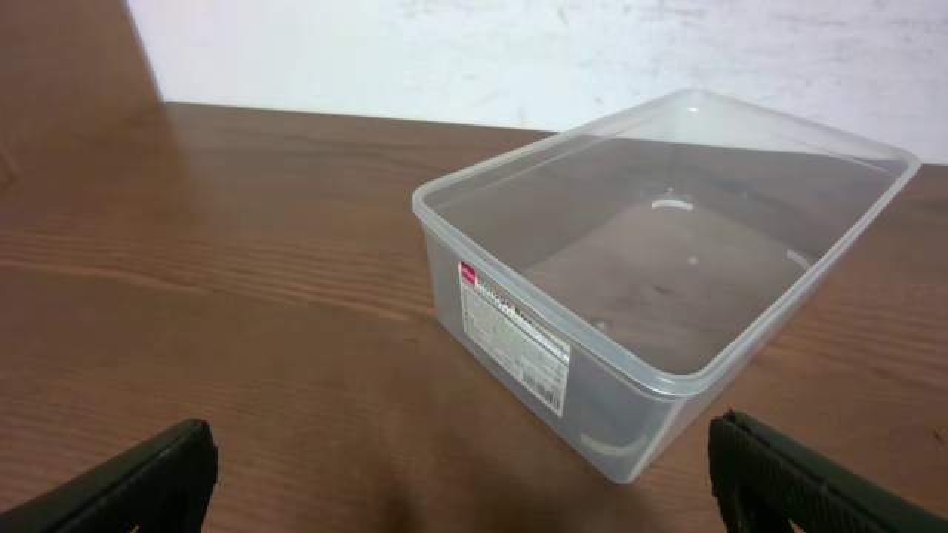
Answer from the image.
> How much left-right adjustment before the fingers are lined up with the container at x=637, y=242?
Best guess: 139mm to the right.
> Give the depth of the container at x=637, y=242 relative to the camera.
It's 417mm away.
